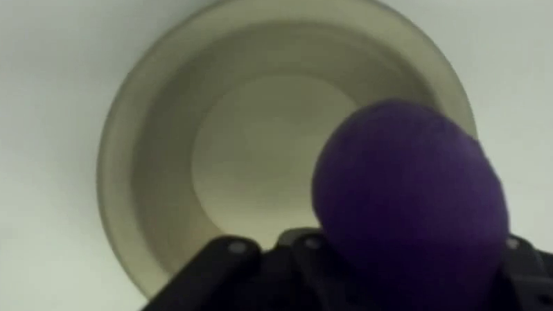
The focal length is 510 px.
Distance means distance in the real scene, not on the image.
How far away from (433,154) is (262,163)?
0.120 m

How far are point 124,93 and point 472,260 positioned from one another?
0.146 meters

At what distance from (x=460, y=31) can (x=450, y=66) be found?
0.041m

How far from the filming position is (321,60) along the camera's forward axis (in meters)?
0.220

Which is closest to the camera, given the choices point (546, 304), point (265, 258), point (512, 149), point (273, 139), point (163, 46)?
point (546, 304)

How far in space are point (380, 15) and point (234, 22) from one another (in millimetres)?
57

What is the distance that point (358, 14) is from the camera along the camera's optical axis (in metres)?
0.199

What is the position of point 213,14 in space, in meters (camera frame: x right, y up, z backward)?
(-0.024, 0.055, -0.198)

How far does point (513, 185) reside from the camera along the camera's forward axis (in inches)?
10.39

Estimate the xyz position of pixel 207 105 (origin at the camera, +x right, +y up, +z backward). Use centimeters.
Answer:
(-3.0, 2.2, -22.5)

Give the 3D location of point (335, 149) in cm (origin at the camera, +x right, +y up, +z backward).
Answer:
(1.6, 0.1, -13.6)

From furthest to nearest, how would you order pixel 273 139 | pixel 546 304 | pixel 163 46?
pixel 273 139 > pixel 163 46 > pixel 546 304

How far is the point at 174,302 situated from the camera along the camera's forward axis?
0.105 metres

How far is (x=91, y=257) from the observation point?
241mm

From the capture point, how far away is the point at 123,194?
20.3 cm

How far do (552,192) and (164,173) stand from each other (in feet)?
0.660

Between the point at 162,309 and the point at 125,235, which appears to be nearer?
the point at 162,309

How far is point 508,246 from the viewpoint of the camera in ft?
0.407

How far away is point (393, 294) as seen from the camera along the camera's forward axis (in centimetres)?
9.9

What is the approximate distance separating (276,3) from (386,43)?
0.153ft

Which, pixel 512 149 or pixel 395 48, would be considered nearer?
pixel 395 48

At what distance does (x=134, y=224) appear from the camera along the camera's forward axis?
205mm

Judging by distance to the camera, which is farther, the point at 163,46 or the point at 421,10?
the point at 421,10
